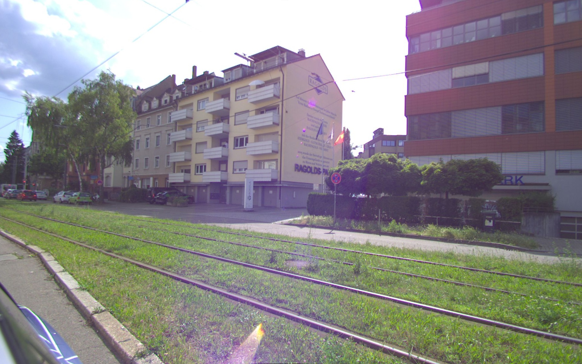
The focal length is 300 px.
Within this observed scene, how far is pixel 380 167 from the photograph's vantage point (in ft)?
58.7

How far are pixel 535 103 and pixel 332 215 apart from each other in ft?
71.0

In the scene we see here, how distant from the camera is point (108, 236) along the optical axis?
9.63 metres

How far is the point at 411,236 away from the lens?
13137 mm

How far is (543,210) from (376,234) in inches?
645

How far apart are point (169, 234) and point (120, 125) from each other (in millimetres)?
29649

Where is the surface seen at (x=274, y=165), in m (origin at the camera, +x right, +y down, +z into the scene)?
(-1.29, -1.60, 32.56)

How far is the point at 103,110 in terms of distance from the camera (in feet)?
109

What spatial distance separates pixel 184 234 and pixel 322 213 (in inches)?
452

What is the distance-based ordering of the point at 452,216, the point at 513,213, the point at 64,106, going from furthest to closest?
the point at 64,106 > the point at 452,216 > the point at 513,213

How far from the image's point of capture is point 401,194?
18.2 meters

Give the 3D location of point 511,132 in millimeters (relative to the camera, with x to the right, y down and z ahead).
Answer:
(20241, -4226, 27216)

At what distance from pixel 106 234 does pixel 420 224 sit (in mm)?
15029

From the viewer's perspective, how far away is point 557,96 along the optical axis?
83.4ft

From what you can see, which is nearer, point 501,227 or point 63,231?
point 63,231

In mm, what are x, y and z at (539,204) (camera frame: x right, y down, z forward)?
(18143, 1632, 21663)

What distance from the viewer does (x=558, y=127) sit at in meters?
25.5

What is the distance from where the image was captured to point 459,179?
1521 cm

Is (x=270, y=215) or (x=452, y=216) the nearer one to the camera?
(x=452, y=216)

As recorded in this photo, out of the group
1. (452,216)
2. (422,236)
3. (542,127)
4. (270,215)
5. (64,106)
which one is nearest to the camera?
(422,236)

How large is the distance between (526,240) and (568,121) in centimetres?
2117

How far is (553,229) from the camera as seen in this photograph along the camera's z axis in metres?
21.5

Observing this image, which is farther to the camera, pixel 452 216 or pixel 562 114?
pixel 562 114
